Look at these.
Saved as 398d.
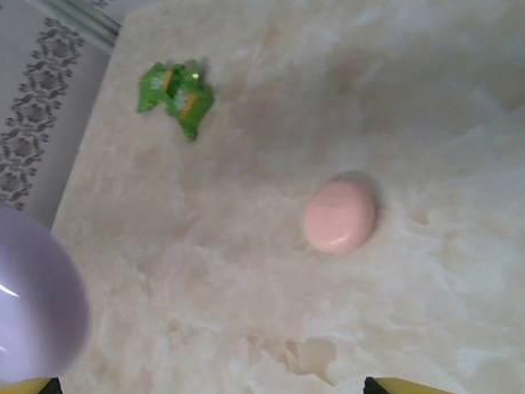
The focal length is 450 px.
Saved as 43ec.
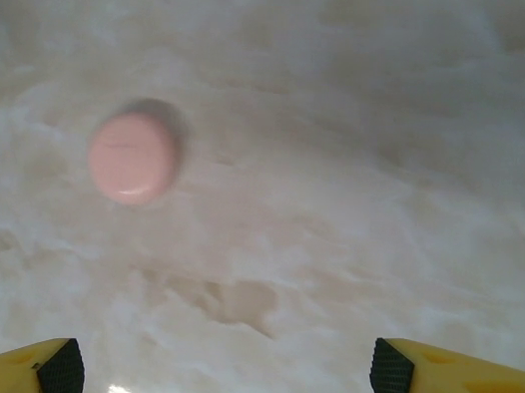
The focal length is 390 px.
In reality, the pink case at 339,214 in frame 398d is 5 cm wide.
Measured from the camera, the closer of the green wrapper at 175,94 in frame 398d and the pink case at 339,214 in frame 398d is the pink case.
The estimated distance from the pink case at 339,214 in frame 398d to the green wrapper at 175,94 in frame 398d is 28 cm.
